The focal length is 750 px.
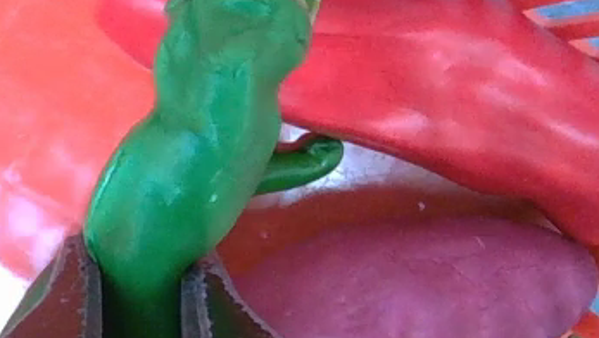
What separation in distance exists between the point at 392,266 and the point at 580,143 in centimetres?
4.7

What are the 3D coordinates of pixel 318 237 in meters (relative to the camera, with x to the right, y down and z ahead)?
(0.004, 0.017, 0.189)

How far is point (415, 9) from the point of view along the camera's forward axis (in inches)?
6.58

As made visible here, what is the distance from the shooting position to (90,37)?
7.44 inches

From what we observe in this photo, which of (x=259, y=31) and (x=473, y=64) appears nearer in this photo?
(x=259, y=31)

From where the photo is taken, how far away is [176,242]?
112 mm

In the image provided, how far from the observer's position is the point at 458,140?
0.171 m

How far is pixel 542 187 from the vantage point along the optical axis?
0.179 meters

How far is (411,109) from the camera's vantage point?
16.9 cm

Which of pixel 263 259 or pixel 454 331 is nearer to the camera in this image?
pixel 454 331

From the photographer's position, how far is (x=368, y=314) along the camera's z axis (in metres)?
0.170

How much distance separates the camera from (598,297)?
0.203 metres

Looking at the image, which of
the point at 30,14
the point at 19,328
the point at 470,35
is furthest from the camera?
the point at 30,14

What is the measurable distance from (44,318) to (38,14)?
4.50 inches

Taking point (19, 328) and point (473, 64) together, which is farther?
point (473, 64)

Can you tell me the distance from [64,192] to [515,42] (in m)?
0.116

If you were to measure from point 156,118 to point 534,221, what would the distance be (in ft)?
0.414

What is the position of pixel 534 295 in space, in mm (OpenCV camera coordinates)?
(52, 29, 182)

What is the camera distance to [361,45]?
0.543 feet

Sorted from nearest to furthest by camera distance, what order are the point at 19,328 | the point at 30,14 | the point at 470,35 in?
the point at 19,328 < the point at 470,35 < the point at 30,14

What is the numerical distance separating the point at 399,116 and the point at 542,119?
0.030 m

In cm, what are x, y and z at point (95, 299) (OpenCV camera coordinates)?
(-3.0, 1.9, 10.5)

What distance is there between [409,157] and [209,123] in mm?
78
